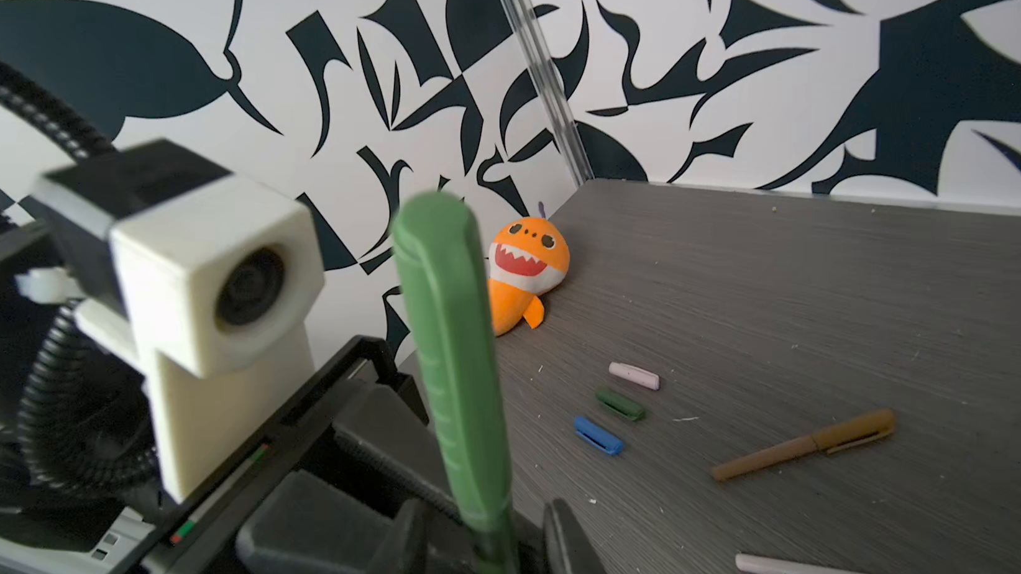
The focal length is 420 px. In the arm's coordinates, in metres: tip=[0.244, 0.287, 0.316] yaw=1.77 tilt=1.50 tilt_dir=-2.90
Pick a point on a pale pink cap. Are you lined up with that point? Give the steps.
Pale pink cap: pixel (631, 373)
Where the gripper would land if lowered straight down: (498, 537)
Offset right in the image ~ 0.038 m
Offset up in the image ~ 0.288 m
Image right, in the arm's axes = (cos(yaw), sin(yaw)) = (cos(1.77), sin(1.77)) = (-0.198, 0.980)
Image up, in the arm's axes = (-sin(yaw), cos(yaw)) = (-0.980, -0.198)
Move = offset right * image right + offset up * image up = 0.038 * (-0.198, 0.980) + 0.288 * (-0.980, -0.198) = (-0.290, -0.020) m
Target = tip + move = (0.244, 0.287) + (-0.290, -0.020) = (-0.046, 0.267) m
Distance to move = sqrt((-0.290)**2 + (-0.020)**2) = 0.291 m
Lined up (within 0.02 m)? 0.291 >= 0.02, so no
